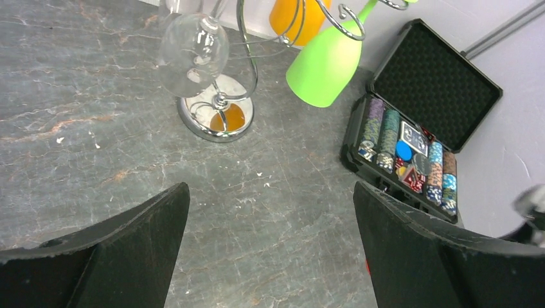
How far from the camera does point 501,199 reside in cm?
71.8

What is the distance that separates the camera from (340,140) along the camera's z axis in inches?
25.98

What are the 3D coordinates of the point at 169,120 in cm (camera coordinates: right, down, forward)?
(-18.9, -6.0, 48.6)

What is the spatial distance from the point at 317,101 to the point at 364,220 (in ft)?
0.915

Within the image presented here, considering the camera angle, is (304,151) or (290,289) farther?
(304,151)

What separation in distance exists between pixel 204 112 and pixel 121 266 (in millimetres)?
440

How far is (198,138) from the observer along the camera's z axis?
1.637ft

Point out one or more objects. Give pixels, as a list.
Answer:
- green glass [328, 61]
- clear glass [193, 55]

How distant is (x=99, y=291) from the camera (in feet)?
0.234

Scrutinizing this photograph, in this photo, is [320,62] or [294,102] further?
[294,102]

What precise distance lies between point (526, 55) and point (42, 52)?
41.35 inches

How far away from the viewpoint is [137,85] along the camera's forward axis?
484 millimetres

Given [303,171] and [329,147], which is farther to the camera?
[329,147]

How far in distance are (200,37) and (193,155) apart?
9.85 inches

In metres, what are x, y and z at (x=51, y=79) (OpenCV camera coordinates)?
(-0.349, -0.117, 0.425)

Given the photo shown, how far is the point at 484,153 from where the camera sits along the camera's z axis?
0.766 metres

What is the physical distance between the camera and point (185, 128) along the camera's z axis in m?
0.495

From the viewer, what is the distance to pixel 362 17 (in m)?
0.329
